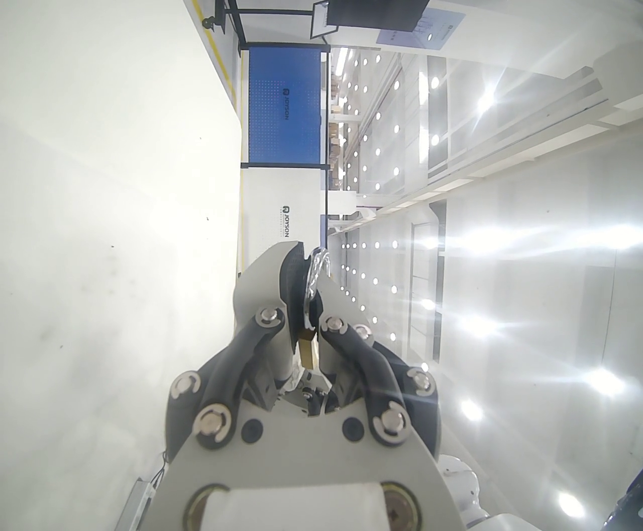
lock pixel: (307, 353)
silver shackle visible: Yes
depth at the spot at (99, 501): 0.19 m
